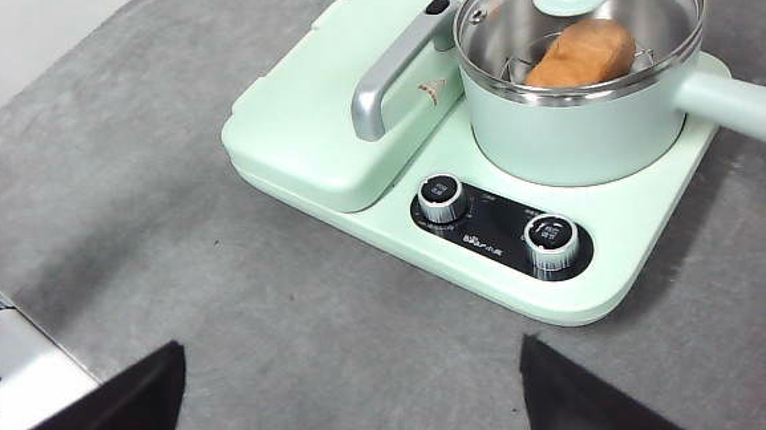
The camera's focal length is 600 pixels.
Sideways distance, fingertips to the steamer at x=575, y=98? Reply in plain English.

For the steamer at x=575, y=98: 135 millimetres right.

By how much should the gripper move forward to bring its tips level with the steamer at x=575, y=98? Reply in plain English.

Around 259 millimetres forward.

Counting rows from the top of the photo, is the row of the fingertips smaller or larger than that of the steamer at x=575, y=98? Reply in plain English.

The row number is larger for the fingertips.

